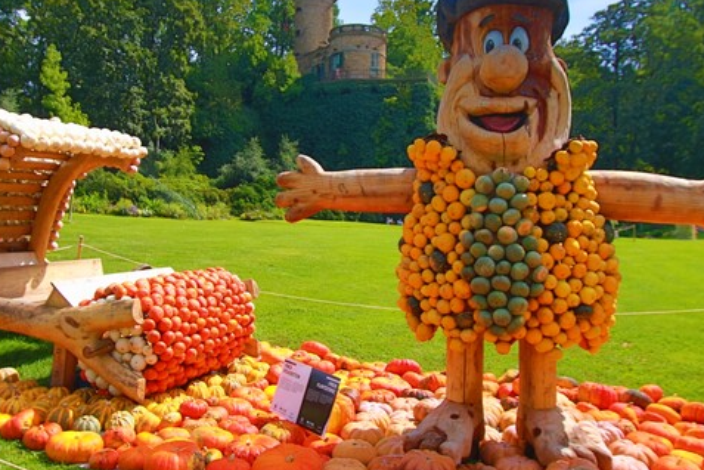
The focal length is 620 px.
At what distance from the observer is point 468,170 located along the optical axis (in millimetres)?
3687

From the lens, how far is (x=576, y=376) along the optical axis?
6.05 metres

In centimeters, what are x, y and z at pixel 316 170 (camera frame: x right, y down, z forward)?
(-24, -45, 425)

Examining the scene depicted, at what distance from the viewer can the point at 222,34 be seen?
126ft

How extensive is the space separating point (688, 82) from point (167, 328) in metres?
36.5

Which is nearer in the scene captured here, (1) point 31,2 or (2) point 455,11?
(2) point 455,11

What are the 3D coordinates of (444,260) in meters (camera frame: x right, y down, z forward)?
(0.55, 0.14, 3.71)

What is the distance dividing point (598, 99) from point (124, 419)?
1500 inches

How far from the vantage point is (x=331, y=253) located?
13.5m

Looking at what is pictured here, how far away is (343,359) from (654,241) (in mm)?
17095

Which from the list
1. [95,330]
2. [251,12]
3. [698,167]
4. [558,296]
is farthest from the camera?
[251,12]

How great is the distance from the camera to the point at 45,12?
105 ft

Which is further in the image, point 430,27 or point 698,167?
point 430,27

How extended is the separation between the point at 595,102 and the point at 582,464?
123ft

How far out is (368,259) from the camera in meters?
12.9

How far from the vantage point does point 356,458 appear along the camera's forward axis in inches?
149

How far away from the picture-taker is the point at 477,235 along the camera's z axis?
3.58 meters

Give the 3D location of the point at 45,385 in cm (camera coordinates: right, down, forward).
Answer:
(-250, 120, 519)

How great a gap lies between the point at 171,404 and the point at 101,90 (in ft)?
93.0

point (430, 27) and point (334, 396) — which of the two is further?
point (430, 27)

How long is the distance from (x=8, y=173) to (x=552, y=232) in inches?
191

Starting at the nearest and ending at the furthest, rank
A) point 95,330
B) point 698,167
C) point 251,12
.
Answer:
point 95,330 → point 698,167 → point 251,12

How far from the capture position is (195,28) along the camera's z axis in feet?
110
